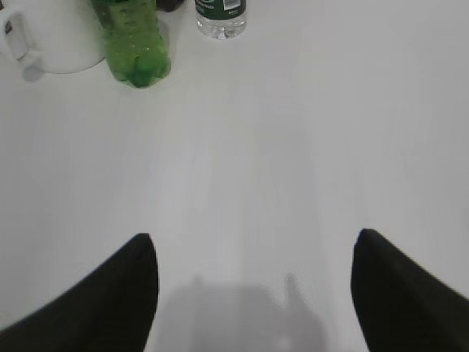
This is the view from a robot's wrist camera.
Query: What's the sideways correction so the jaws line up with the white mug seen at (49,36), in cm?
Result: 18.8 cm left.
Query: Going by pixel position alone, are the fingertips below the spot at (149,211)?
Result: Yes.
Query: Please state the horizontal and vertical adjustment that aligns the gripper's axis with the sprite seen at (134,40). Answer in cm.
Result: Move the gripper 10.7 cm left and 3.7 cm up.
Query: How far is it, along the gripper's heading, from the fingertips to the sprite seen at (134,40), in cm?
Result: 28.9 cm in the pointing direction.
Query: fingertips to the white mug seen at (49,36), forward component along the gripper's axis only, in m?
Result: Something like 0.301 m.
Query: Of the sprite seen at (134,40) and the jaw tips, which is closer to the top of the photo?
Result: The sprite seen at (134,40) is closer to the top edge than the jaw tips.
